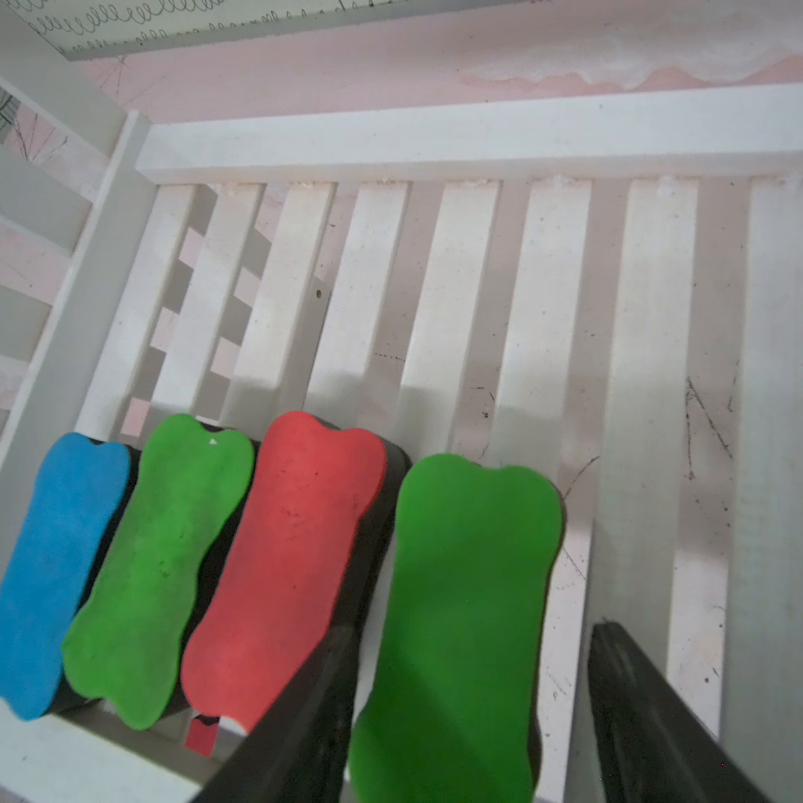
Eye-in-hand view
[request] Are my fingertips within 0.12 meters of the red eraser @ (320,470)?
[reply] Yes.
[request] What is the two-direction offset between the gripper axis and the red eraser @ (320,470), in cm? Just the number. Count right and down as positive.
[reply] (-3.8, -2.1)
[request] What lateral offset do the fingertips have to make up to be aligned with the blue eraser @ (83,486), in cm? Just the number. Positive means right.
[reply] -11.5
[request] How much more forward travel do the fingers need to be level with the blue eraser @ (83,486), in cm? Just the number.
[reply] 4.5
